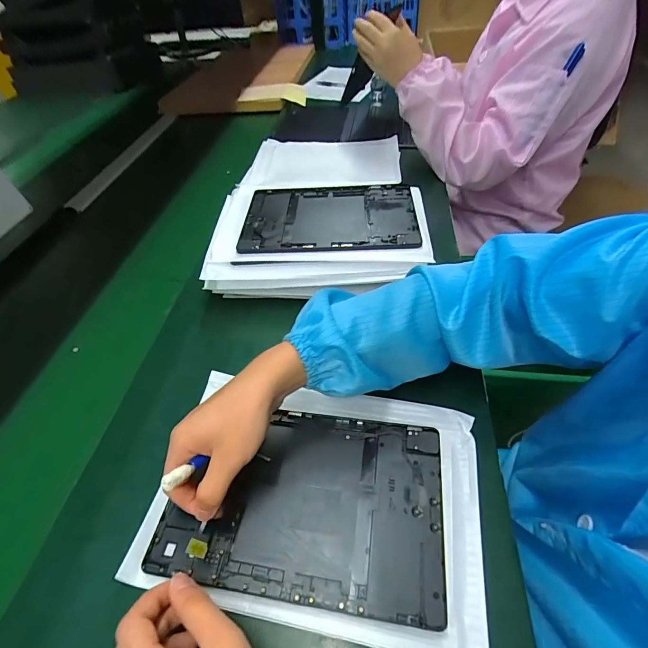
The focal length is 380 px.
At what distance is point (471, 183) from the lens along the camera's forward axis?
67.0 centimetres

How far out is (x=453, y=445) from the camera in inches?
14.08

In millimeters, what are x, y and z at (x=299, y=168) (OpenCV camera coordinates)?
(-50, -316, 765)

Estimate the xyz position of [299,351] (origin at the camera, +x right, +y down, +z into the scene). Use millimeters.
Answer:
(-20, 22, 309)

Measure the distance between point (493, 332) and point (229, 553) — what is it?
0.969ft

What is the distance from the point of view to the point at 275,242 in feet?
1.62

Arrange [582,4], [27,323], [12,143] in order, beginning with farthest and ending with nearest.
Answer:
[12,143] → [27,323] → [582,4]

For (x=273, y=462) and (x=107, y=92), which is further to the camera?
(x=107, y=92)

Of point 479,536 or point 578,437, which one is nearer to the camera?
point 479,536

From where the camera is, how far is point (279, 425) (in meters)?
0.38

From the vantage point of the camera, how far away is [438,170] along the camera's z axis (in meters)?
0.70

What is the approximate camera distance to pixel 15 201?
55.1 centimetres

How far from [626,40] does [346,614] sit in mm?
821

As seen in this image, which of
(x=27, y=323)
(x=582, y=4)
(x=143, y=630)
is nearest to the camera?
(x=143, y=630)

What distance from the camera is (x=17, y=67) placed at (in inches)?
49.93

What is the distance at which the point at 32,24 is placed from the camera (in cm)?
116.6

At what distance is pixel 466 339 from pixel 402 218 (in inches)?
9.26

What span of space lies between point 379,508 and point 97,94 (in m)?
1.58

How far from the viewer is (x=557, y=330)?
293 mm

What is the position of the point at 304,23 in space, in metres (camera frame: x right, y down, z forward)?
(-0.072, -1.105, 1.385)

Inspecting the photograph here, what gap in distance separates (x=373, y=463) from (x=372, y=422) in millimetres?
41

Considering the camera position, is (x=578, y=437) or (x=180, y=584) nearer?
(x=180, y=584)

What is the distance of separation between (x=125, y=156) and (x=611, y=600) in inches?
49.57
